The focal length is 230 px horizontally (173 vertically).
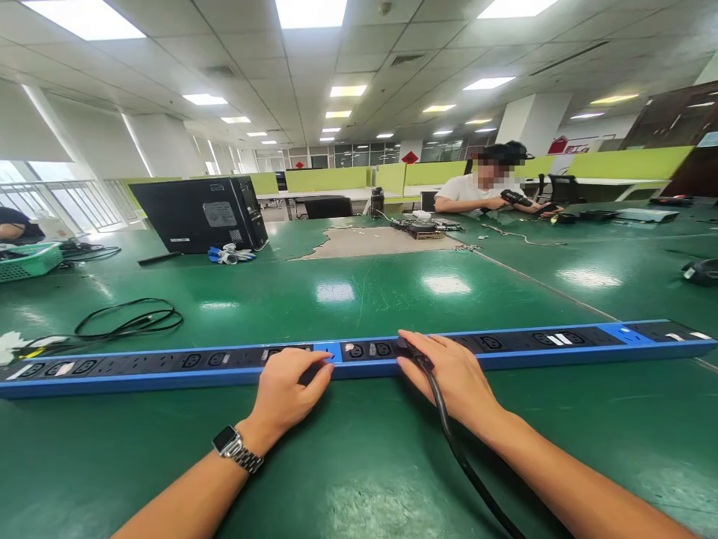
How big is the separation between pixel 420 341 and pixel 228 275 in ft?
2.163

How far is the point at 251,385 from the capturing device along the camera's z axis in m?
0.316

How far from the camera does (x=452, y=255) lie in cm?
87.8

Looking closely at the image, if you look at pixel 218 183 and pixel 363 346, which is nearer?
pixel 363 346

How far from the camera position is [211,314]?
19.98 inches

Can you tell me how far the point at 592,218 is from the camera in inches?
55.69

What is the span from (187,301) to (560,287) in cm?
96.3

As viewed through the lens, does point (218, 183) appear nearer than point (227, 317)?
No

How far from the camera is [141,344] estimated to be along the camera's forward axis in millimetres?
404

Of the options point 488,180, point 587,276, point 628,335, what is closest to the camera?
point 628,335

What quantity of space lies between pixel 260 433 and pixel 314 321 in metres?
0.276

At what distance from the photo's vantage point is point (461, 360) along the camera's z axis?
0.303m

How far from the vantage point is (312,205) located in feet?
6.751

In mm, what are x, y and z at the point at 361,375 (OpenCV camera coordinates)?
(2, 211, 351)

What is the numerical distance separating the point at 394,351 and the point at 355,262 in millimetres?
505

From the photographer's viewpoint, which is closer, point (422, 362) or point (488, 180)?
point (422, 362)

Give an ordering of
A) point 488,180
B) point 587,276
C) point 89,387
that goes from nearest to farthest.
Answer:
point 89,387 → point 587,276 → point 488,180

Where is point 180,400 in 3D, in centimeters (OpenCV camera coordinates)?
(-26.5, 25.7, 30.5)

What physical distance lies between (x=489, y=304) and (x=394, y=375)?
33.4 centimetres

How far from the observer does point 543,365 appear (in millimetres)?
381

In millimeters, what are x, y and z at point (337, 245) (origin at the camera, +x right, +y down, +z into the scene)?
(-98, -136, 1019)

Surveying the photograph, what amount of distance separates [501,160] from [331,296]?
1.611 meters

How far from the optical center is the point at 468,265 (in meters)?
0.799
